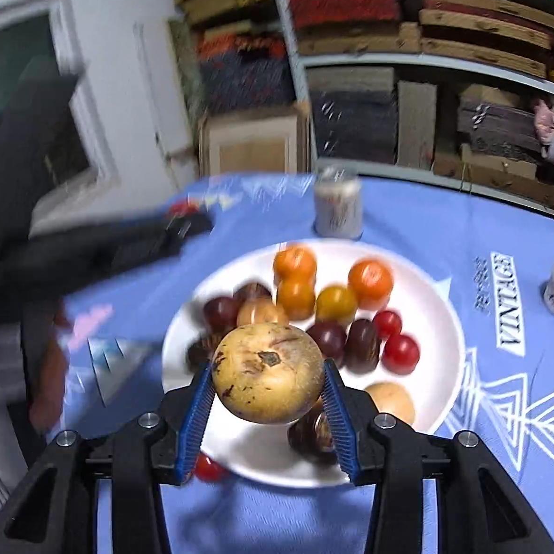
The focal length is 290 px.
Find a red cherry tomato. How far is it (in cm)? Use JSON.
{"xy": [401, 354], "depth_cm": 20.8}
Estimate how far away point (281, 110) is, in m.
1.149
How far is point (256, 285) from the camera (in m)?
0.297
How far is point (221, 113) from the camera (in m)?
1.441
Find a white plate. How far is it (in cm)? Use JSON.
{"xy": [257, 452], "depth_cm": 18.8}
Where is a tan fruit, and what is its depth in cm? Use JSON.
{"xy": [267, 369], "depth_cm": 11.0}
